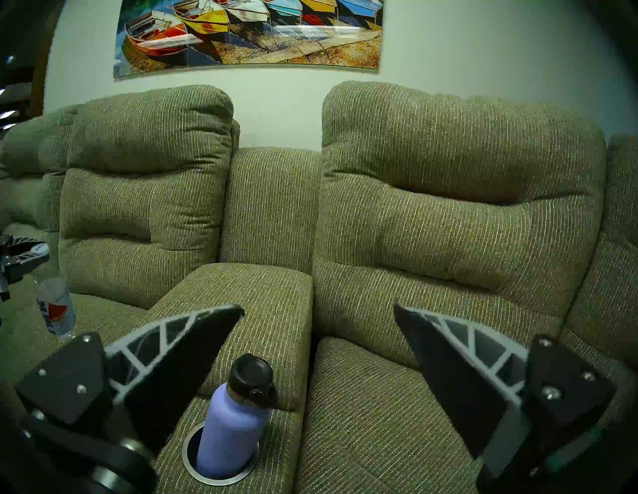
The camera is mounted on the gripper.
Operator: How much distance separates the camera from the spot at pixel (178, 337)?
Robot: ~7.5 cm
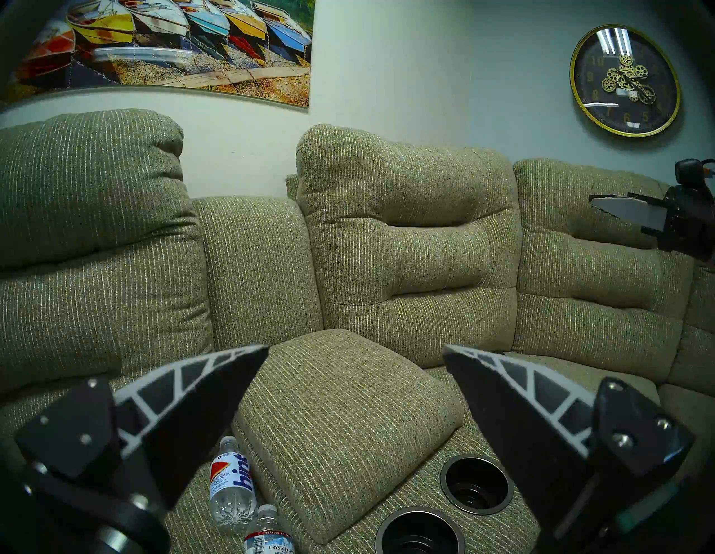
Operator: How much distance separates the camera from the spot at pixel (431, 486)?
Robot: ~35.3 cm
